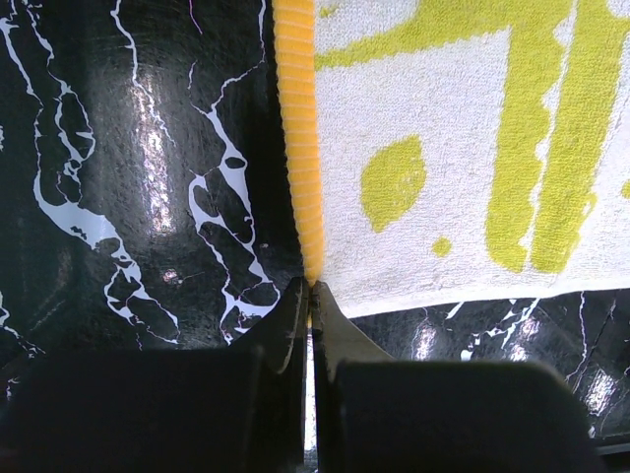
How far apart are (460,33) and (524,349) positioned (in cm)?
17.6

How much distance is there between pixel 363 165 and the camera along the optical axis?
0.506 feet

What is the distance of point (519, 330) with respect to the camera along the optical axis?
214 mm

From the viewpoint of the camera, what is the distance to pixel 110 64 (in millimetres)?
127

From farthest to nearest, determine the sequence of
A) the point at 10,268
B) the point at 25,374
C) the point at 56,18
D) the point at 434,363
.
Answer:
1. the point at 25,374
2. the point at 10,268
3. the point at 56,18
4. the point at 434,363

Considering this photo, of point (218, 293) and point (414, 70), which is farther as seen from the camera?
point (218, 293)

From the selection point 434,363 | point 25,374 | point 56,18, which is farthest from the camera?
point 25,374

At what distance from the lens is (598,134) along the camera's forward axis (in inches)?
6.45

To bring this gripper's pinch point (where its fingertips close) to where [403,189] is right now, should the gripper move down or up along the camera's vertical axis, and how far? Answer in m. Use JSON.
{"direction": "up", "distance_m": 0.040}

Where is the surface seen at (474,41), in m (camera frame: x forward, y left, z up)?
(0.141, -0.059, 0.073)

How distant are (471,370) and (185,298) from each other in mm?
155

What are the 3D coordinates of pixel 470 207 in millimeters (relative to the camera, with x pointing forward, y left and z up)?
(170, -68, 15)

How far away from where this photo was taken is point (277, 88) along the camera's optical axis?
139 mm

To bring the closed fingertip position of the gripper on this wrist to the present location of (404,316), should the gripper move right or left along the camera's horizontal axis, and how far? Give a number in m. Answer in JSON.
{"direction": "right", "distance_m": 0.047}

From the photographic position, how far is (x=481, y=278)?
0.188 metres

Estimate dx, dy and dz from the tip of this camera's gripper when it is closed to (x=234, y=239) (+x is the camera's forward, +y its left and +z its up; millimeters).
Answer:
(12, 32, 19)

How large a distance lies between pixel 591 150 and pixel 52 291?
0.238 meters

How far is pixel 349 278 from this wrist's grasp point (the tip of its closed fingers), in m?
0.030

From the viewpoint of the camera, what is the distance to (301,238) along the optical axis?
153 millimetres

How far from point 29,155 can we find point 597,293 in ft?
0.907

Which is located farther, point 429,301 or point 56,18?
point 429,301

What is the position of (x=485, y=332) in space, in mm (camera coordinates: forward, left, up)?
(211, -93, -51)

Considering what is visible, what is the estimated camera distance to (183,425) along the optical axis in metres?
0.030

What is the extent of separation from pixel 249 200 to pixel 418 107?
7.6 centimetres

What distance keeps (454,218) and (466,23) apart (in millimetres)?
77

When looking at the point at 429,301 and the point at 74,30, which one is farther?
the point at 429,301

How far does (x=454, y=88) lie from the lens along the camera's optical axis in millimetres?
147
